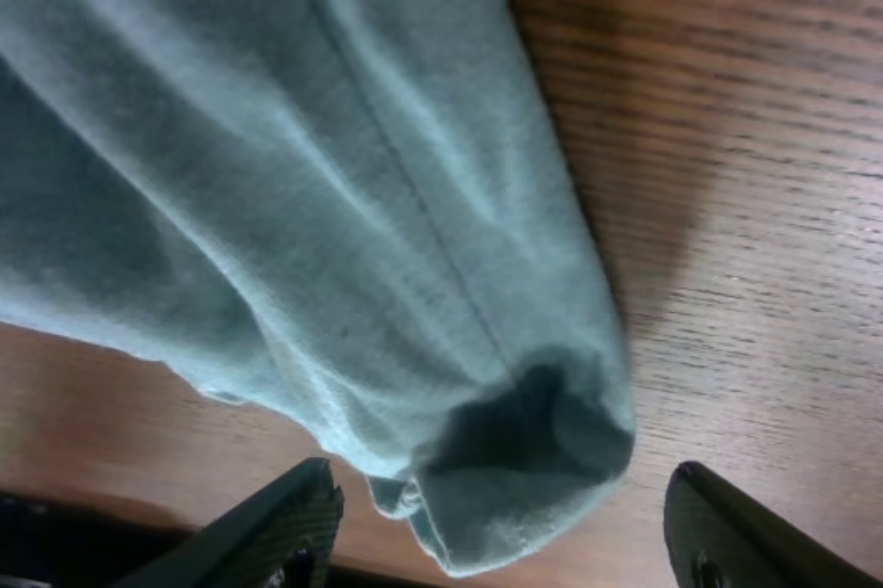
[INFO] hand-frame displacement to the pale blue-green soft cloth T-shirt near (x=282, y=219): 2.9 cm to the left, 5.1 cm up, 0.5 cm back.
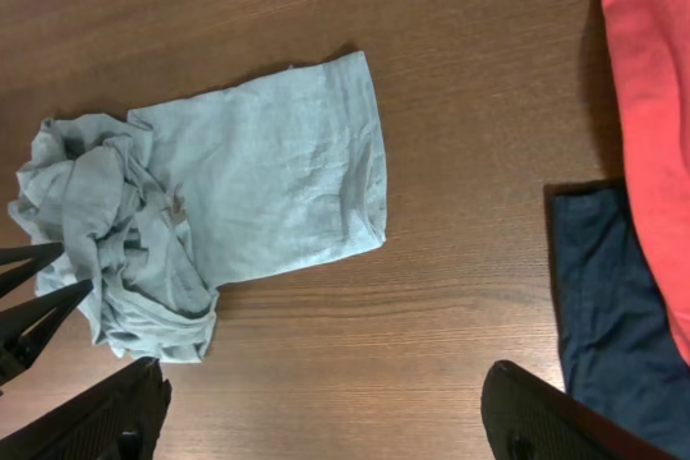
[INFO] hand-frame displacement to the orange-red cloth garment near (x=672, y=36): 21.8 cm to the right, 7.4 cm up, 21.5 cm forward.
